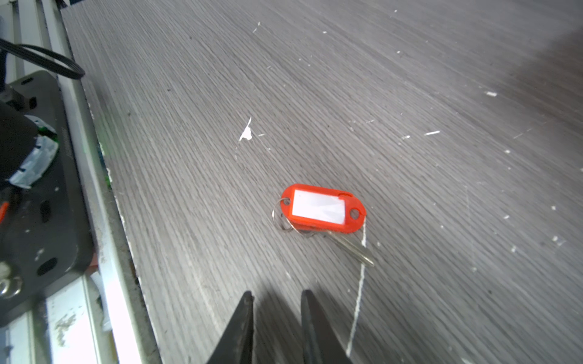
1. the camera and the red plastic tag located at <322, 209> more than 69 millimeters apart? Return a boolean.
True
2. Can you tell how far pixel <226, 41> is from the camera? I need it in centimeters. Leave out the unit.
20.3
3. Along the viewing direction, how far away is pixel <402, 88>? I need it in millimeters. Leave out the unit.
157
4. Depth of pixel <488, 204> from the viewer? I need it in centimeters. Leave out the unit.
11.6
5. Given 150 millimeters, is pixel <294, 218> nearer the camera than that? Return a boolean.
True
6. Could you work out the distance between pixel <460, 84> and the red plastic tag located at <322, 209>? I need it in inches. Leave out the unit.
5.8
